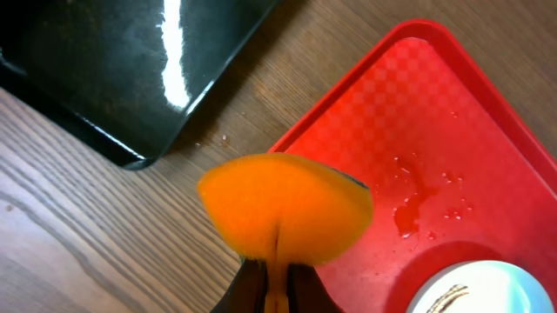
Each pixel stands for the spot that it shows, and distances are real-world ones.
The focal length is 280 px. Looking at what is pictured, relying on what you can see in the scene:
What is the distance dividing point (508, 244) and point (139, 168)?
0.406 metres

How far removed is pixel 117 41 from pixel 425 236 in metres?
0.376

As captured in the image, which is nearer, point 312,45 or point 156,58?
point 156,58

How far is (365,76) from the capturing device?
298mm

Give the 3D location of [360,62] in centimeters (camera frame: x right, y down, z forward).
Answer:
(8.2, -9.6, 28.4)

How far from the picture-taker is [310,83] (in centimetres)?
29.3

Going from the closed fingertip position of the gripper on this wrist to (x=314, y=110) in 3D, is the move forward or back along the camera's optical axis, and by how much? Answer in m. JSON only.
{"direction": "forward", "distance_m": 0.185}

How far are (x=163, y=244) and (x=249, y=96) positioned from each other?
17.1cm

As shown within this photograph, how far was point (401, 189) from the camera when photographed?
1.008 ft

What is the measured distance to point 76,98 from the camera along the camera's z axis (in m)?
0.262

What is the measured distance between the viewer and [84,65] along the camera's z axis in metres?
0.262

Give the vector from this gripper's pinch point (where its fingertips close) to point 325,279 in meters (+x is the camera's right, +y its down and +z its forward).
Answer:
(0.050, 0.097, 0.206)

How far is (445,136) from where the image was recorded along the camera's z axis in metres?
0.312

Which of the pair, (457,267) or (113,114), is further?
(457,267)

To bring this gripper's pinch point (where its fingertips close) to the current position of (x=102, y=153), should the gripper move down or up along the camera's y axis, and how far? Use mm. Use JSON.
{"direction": "up", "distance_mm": 37}

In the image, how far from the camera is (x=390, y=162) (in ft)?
0.999

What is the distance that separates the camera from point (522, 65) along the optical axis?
0.325 meters

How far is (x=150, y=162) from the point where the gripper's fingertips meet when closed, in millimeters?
178

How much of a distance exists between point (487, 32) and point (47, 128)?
18.62 inches

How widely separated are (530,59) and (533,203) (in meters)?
0.169

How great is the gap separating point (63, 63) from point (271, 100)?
19.7 centimetres

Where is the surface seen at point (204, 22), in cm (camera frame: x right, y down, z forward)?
(-7.3, -13.2, 27.4)

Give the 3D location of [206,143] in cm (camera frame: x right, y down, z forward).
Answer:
(-7.2, -1.5, 28.1)

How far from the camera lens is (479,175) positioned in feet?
1.045
